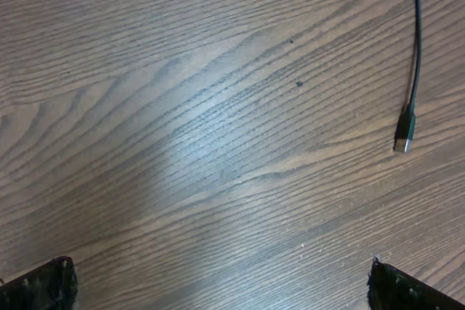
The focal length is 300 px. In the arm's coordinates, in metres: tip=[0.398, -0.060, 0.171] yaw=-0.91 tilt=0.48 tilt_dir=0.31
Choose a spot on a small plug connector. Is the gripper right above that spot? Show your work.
Small plug connector: pixel (405, 129)
Going straight down, the gripper lands at: (189, 205)
Offset right in the picture ≈ 0.219 m
Offset up in the picture ≈ 0.076 m
Picture right, in the arm's axes = (cos(yaw), sin(yaw)) = (cos(-0.91), sin(-0.91)) = (0.614, -0.790)
Picture up, in the arm's axes = (-sin(yaw), cos(yaw)) = (0.790, 0.614)
Move = offset right × picture right + offset up × picture up = 0.219 × (0.614, -0.790) + 0.076 × (0.790, 0.614) = (0.195, -0.126) m
Target = tip + move = (0.398, -0.060) + (0.195, -0.126) = (0.593, -0.186) m
Length of the move = √(0.195² + (-0.126)²) = 0.232 m
Lined up (within 0.02 m)? 0.232 ≥ 0.02, so no
